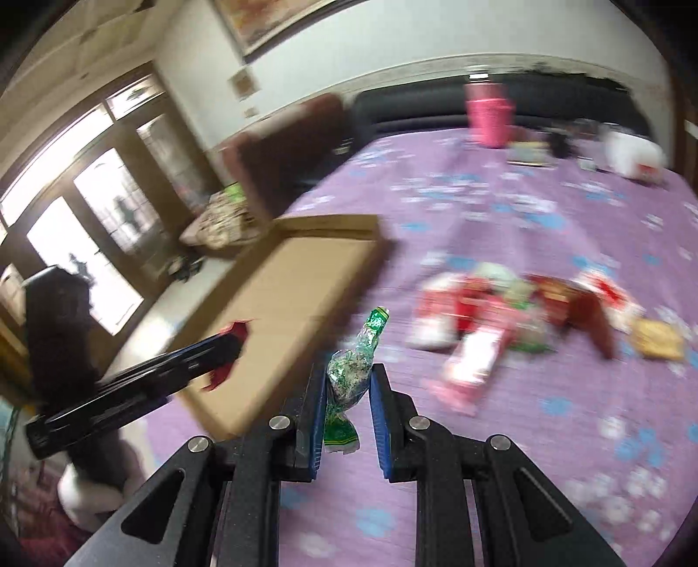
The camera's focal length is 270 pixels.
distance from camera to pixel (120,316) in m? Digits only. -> 2.177
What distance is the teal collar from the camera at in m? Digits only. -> not in this picture
